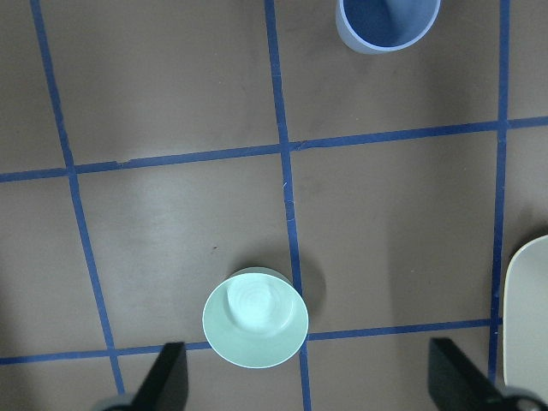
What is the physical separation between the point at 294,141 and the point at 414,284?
0.224m

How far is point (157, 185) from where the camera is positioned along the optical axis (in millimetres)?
454

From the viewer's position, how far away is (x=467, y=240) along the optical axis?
461 millimetres

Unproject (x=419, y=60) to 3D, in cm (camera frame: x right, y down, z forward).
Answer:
(14.9, -15.1, 41.3)

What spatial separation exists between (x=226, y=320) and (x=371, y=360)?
7.51 inches

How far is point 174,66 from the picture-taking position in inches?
16.56

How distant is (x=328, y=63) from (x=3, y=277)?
18.22 inches

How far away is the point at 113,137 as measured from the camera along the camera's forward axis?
0.442 m

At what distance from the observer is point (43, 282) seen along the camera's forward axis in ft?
1.603

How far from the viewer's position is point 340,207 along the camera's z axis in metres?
0.455

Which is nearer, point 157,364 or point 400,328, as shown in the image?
point 157,364

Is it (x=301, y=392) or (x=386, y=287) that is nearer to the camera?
(x=386, y=287)

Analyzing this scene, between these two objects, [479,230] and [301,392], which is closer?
[479,230]

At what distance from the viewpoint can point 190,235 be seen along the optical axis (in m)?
0.468

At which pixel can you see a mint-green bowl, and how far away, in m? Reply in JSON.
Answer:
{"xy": [255, 319], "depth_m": 0.492}

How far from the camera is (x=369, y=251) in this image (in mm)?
467

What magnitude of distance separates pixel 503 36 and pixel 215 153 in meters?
0.323

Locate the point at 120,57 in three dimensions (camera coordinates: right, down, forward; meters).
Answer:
(-0.164, -0.156, 0.420)
